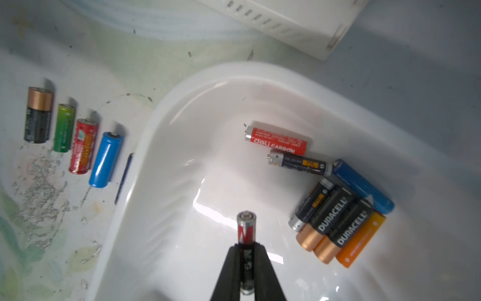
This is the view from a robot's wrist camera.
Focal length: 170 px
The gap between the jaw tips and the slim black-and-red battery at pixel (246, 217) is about 0.022m.
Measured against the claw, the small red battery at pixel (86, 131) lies left.
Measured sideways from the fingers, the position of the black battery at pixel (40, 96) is 0.189m to the left.
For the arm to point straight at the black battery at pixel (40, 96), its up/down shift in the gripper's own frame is 0.063m up.
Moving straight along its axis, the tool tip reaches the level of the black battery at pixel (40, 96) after 0.100m.
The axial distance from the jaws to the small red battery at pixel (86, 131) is 0.081m.
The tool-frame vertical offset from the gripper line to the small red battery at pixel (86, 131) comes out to 0.038m up.
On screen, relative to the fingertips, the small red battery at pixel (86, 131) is higher.
